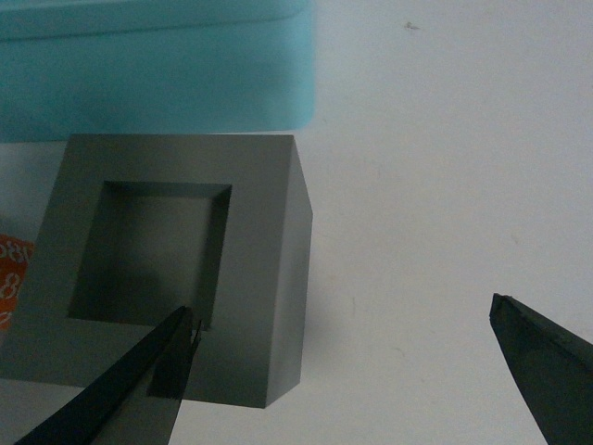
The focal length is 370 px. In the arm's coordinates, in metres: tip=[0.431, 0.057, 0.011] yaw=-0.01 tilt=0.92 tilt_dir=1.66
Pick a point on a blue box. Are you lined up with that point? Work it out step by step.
Blue box: at (107, 83)
Spot straight below the gripper: (335, 342)
Error right in the image ≈ -0.108 m
Error up in the image ≈ 0.118 m
Image right, in the arm's axes = (cos(yaw), sin(yaw)) = (cos(-0.01), sin(-0.01)) = (1.000, -0.010)
Image up, in the arm's axes = (-sin(yaw), cos(yaw)) = (0.010, 1.000)
Move = error right × image right + error up × image up = -0.108 × (1.000, -0.010) + 0.118 × (0.010, 1.000) = (-0.107, 0.119) m
New position = tip + move = (0.431, 0.057) + (-0.107, 0.119) = (0.324, 0.176) m
Distance to move = √((-0.107)² + 0.119²) = 0.160 m
Lined up (within 0.02 m)? 0.160 ≥ 0.02, so no
